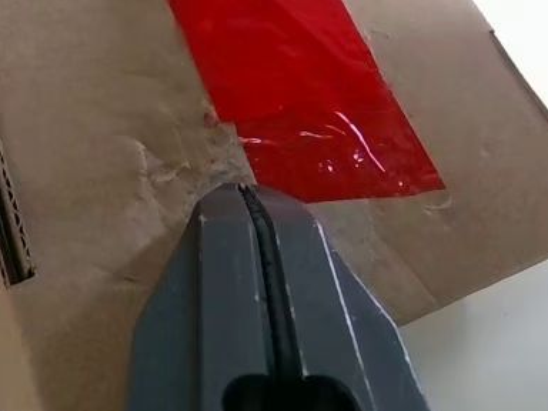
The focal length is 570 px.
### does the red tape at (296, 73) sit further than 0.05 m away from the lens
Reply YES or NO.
YES

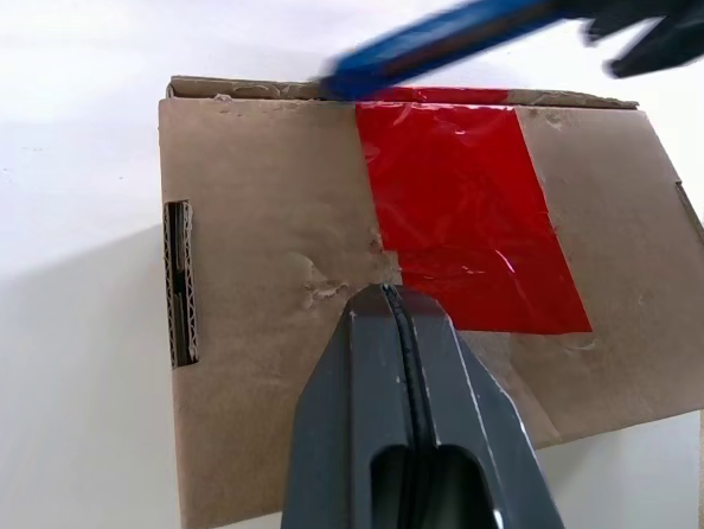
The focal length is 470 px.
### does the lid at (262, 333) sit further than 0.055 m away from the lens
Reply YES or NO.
YES

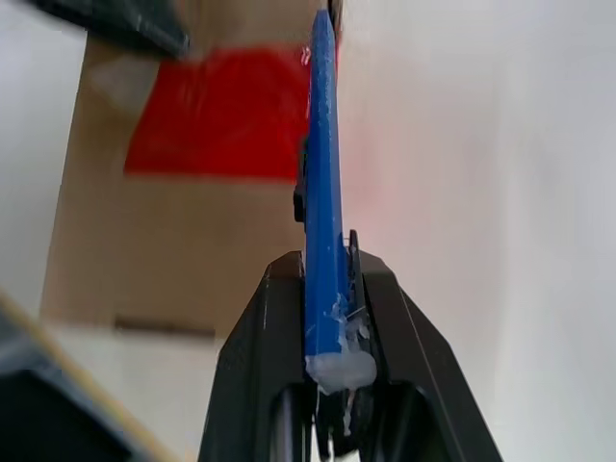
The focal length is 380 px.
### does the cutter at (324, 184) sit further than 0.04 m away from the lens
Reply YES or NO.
YES

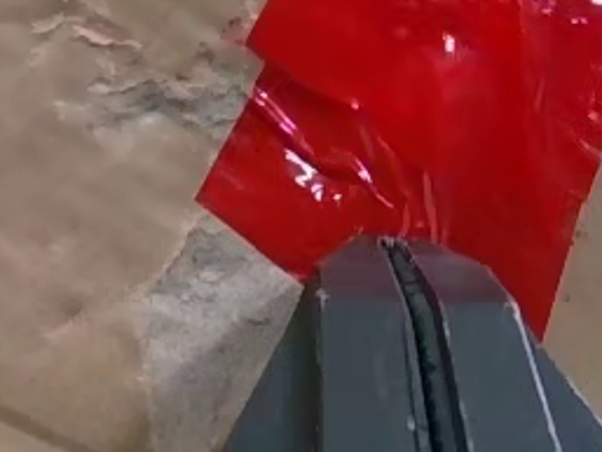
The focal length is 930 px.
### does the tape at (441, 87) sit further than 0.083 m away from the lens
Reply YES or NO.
YES

